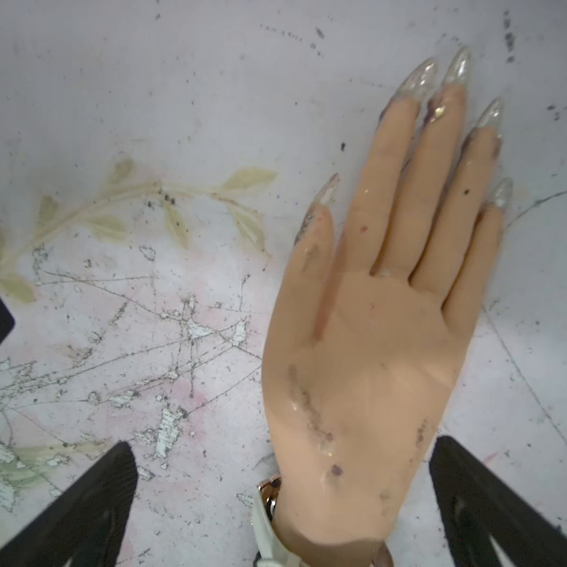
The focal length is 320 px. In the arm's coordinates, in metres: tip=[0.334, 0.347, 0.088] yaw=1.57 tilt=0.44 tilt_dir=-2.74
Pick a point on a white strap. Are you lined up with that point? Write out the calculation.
White strap: at (270, 550)
Where the gripper would land: (291, 423)
Gap right in the image ≈ -0.011 m
Gap up in the image ≈ -0.061 m
Image right, in the arm's axes = (cos(yaw), sin(yaw)) = (cos(1.57), sin(1.57)) = (0.001, 1.000)
Image up, in the arm's axes = (-sin(yaw), cos(yaw)) = (-1.000, 0.001)
Move = gap right * image right + gap up * image up = -0.011 * (0.001, 1.000) + (-0.061) * (-1.000, 0.001) = (0.061, -0.011) m
Goal = tip + move = (0.334, 0.347) + (0.061, -0.011) = (0.395, 0.336) m
Distance to move = sqrt(0.061^2 + (-0.011)^2) = 0.062 m
Lined up (within 0.02 m)? 0.062 >= 0.02, so no
